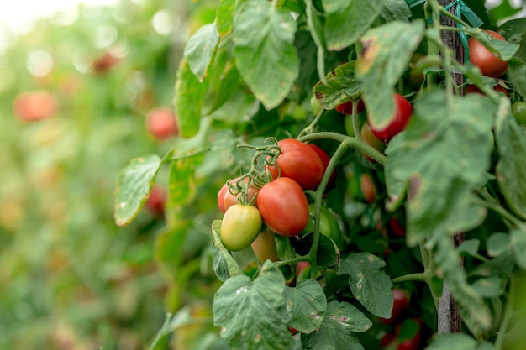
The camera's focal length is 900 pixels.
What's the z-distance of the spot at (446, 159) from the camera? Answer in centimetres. From the viewpoint of this photo, the spot at (446, 159) is 72.6 centimetres away.
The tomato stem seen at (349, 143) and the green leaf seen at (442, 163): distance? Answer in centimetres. The green leaf seen at (442, 163) lies at a distance from the tomato stem seen at (349, 143) of about 22.9 centimetres.
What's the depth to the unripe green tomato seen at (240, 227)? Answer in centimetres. The image puts the unripe green tomato seen at (240, 227) at a depth of 91.7 centimetres.
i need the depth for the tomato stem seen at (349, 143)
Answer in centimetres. Seen from the camera, the tomato stem seen at (349, 143) lies at a depth of 94.7 centimetres.
